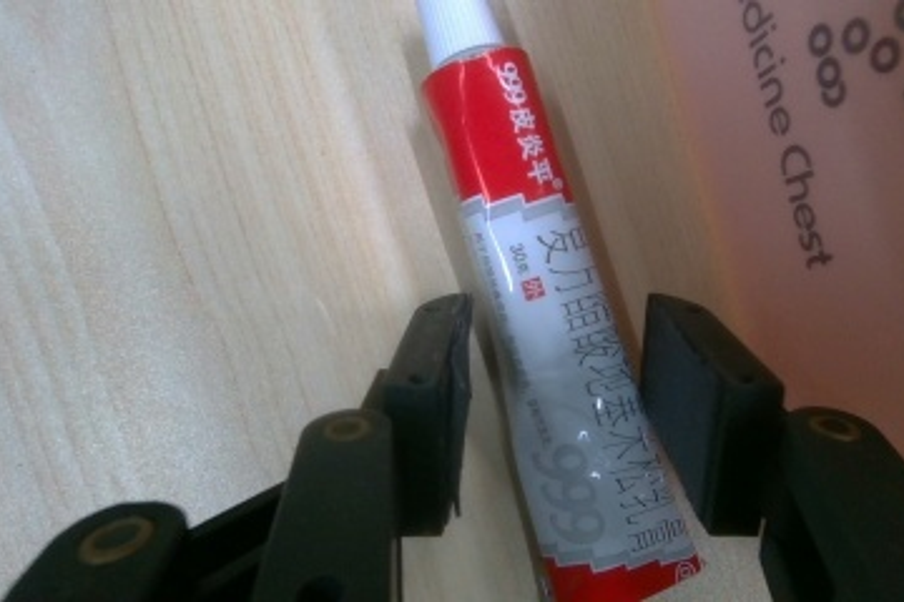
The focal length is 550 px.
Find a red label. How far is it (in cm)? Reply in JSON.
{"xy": [483, 96], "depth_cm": 9.6}
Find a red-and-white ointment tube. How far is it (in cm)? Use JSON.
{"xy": [606, 517], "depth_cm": 10.3}
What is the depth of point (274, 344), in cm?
11.1
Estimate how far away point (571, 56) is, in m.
0.121
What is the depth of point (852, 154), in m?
0.075
